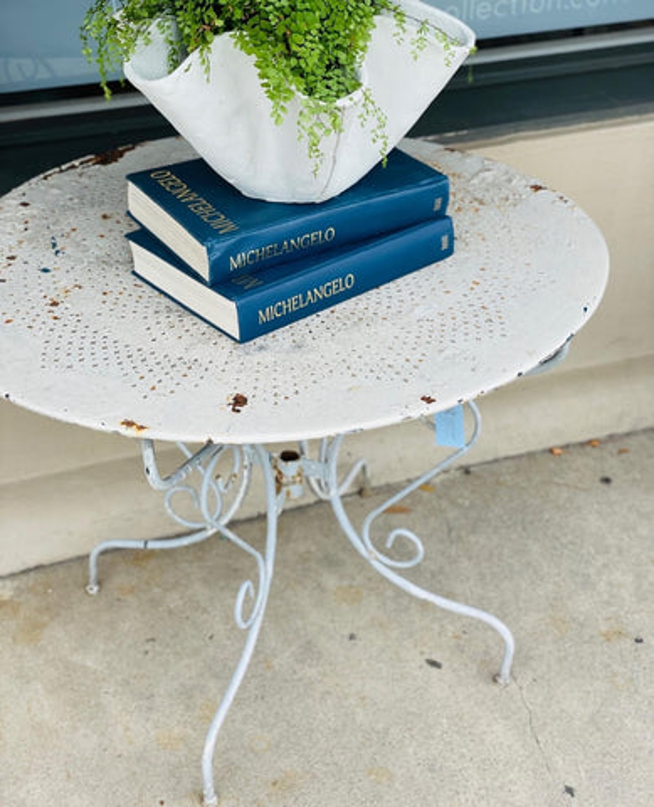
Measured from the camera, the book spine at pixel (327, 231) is 1.76 m away.
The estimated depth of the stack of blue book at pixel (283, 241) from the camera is 1.73 m.
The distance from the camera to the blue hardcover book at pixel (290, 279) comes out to 1.71 m.
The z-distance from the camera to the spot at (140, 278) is 1.83 m.
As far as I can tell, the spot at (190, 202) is 1.75 m from the camera.
